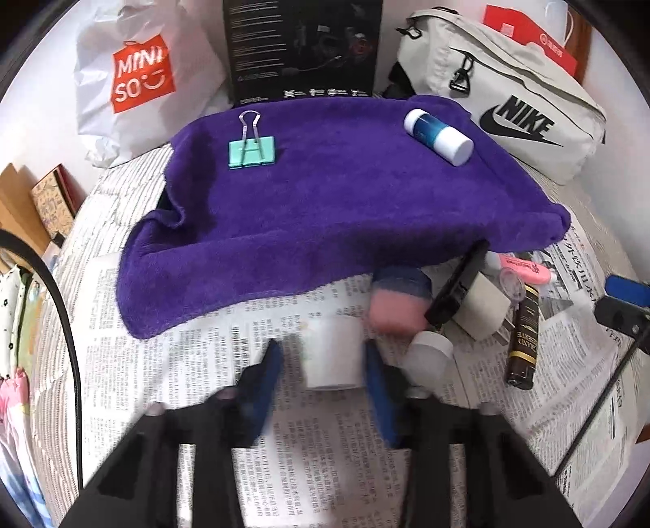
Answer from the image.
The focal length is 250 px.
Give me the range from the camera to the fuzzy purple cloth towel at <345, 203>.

approx. 17.9 cm

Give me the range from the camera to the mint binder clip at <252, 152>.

approx. 19.9 cm

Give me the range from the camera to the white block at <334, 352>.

approx. 10.4 cm

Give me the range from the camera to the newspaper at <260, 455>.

approx. 9.9 cm

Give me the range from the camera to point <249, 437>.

approx. 6.5 cm

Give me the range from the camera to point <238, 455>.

approx. 9.8 cm

